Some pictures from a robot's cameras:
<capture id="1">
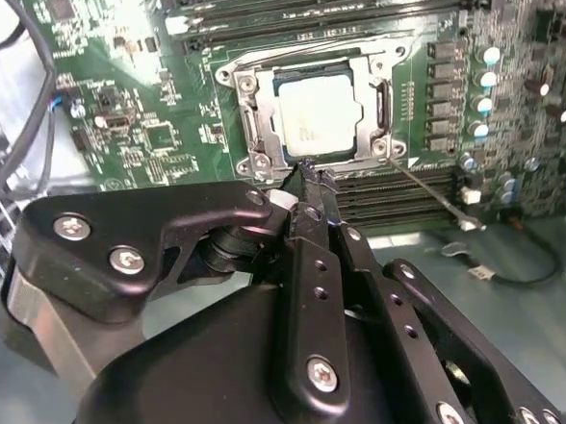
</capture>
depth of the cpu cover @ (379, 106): 20.9 cm
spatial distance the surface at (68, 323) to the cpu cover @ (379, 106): 18.7 cm
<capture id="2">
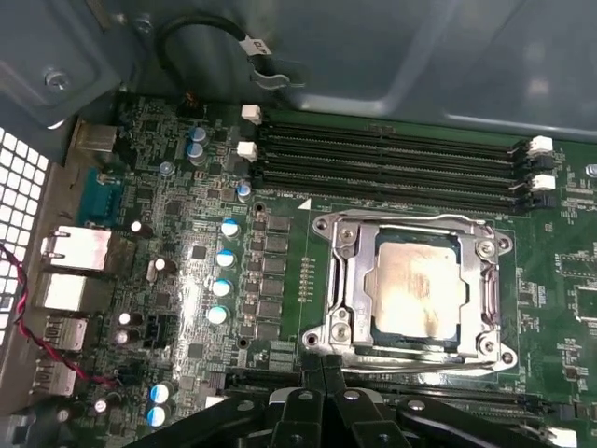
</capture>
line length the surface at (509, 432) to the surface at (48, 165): 18.3 cm
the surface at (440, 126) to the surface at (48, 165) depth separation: 5.3 cm
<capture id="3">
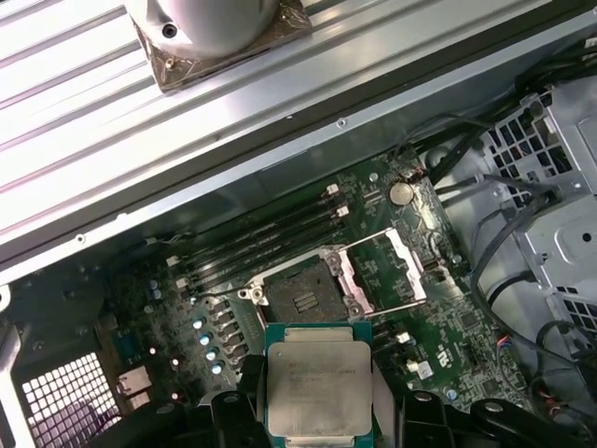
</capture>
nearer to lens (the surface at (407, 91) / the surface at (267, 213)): the surface at (407, 91)
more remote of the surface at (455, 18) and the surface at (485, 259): the surface at (455, 18)
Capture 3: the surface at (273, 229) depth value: 32.4 cm
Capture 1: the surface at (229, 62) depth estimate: 20.1 cm
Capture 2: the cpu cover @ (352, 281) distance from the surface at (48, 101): 14.2 cm
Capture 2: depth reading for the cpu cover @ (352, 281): 17.6 cm
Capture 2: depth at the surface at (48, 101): 13.1 cm
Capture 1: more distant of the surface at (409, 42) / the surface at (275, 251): the surface at (409, 42)
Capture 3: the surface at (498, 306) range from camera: 32.9 cm
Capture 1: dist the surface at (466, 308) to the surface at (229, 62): 18.3 cm
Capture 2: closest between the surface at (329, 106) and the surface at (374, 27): the surface at (374, 27)
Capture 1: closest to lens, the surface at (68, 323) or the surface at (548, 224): the surface at (68, 323)
